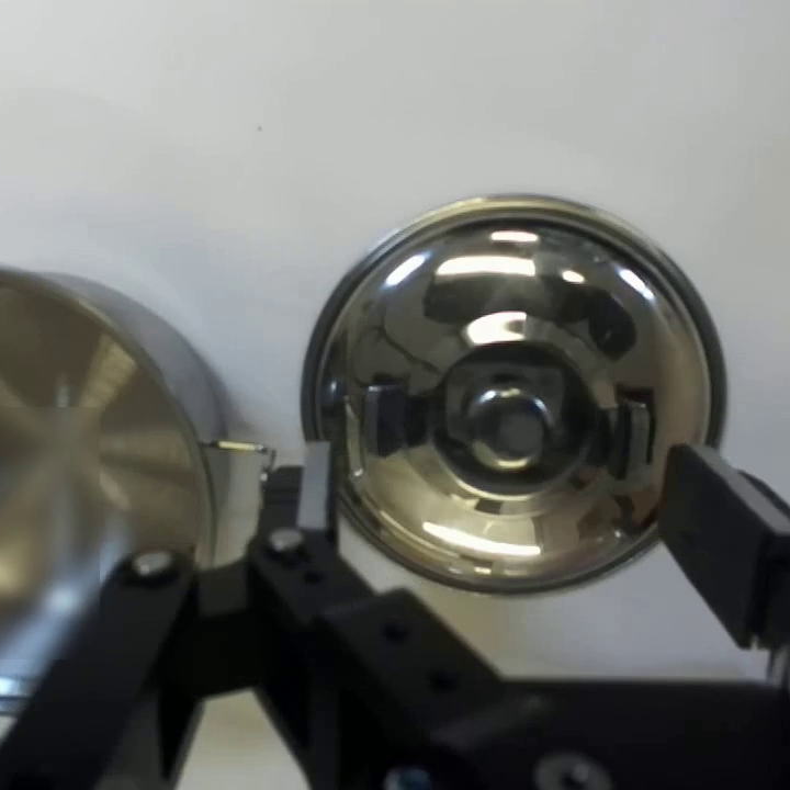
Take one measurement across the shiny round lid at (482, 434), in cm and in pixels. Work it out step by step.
Actual span ~ 9.3 cm
Endpoints: (402, 563), (617, 219)
Span in the image = sqrt((617 - 402)**2 + (563 - 219)**2) = 406 px
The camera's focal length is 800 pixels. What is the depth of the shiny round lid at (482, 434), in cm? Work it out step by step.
Distance = focal length * actual span / span in the image = 800 * 9.3 / 406 = 18.3 cm
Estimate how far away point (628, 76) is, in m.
0.170
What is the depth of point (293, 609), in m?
0.107
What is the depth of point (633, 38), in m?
0.168
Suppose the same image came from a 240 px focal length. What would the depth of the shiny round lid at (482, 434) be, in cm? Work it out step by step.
Distance = focal length * actual span / span in the image = 240 * 9.3 / 406 = 5.5 cm
